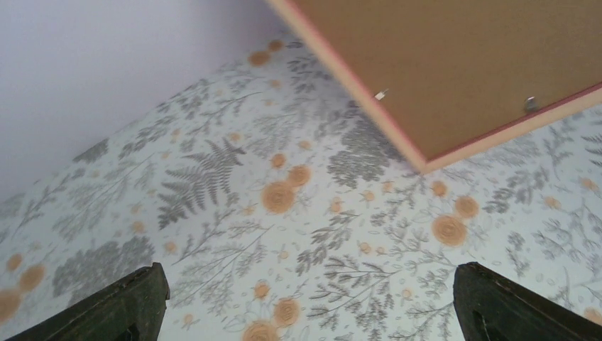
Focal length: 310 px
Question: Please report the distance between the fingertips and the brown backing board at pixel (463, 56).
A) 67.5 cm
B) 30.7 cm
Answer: B

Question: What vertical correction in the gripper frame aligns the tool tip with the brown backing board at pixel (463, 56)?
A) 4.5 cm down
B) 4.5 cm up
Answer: B

